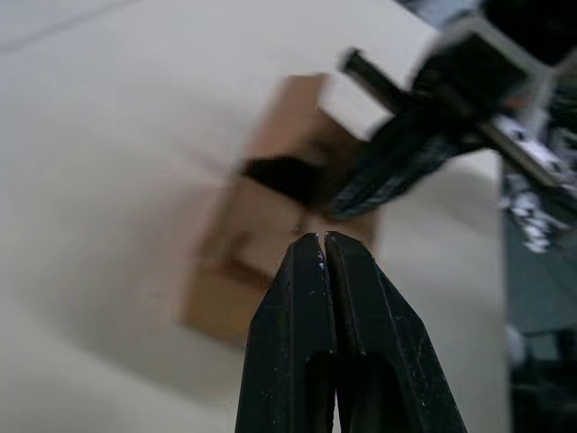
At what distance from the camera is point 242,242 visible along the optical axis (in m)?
0.14

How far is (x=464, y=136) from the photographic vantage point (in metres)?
0.15

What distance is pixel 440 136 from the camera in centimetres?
14.7

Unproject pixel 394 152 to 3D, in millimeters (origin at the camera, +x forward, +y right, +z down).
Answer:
(145, 43, -26)

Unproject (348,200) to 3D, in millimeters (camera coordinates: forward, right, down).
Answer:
(144, 24, -6)

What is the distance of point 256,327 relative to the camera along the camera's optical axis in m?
0.06

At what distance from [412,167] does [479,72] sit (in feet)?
0.15

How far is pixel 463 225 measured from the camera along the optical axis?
267 millimetres

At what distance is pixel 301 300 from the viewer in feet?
0.21

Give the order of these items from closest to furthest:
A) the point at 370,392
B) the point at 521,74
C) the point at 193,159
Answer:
the point at 370,392 → the point at 521,74 → the point at 193,159

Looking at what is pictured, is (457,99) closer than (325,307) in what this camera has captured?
No

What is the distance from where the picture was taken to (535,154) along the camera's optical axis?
0.472 feet

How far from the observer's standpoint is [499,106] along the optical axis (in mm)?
144

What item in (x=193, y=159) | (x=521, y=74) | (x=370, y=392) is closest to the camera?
(x=370, y=392)

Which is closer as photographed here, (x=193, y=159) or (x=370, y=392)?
(x=370, y=392)

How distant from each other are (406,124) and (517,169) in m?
0.05

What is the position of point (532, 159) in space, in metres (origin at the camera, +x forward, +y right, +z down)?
(0.144, 0.100, -0.023)

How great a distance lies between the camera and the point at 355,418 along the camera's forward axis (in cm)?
6.1

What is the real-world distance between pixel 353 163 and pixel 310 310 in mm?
93

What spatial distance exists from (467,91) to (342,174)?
0.198ft

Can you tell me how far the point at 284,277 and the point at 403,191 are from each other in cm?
10.0

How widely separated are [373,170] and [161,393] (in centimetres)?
12.0

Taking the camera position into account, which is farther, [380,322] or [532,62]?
[532,62]
